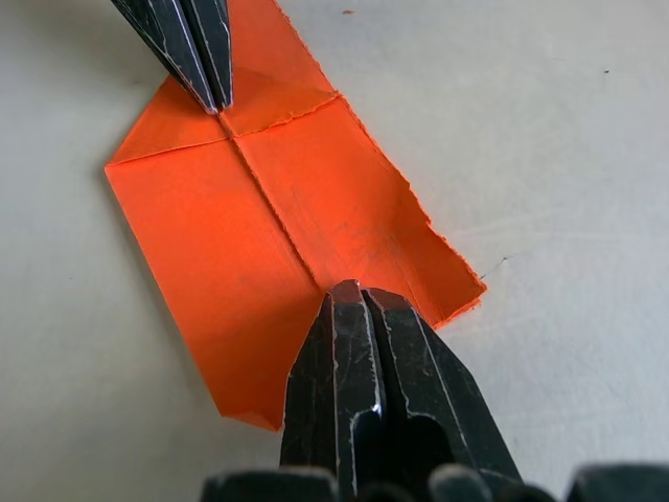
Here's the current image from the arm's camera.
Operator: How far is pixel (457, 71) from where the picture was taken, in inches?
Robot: The depth is 5.6in.
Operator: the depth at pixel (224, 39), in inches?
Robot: Somewhere near 4.5in.
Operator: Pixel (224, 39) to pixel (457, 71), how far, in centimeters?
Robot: Roughly 7.9cm.
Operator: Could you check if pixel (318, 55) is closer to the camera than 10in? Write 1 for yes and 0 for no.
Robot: 1
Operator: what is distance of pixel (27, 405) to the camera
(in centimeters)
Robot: Approximately 9.1cm.
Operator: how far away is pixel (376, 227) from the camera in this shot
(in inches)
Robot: It's about 4.5in away.
